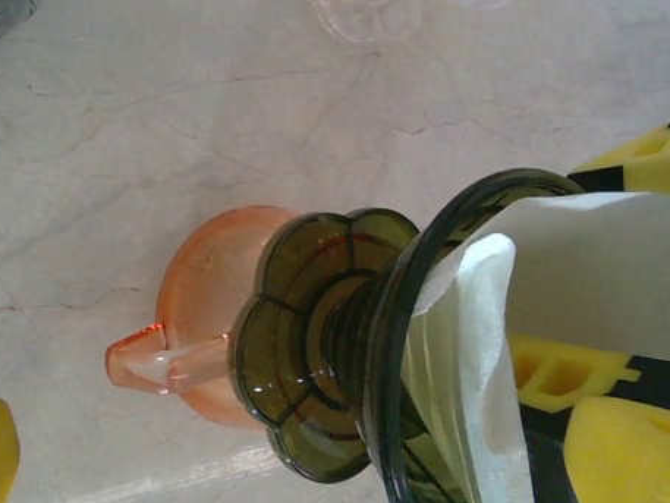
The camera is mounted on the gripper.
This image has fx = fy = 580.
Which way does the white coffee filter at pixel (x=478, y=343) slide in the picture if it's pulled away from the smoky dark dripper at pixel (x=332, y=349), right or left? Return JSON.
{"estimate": "right"}

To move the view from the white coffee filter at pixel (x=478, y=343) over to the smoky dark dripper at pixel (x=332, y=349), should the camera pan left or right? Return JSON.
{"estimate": "left"}

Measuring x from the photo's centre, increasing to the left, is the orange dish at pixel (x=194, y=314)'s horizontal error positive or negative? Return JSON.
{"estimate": "positive"}

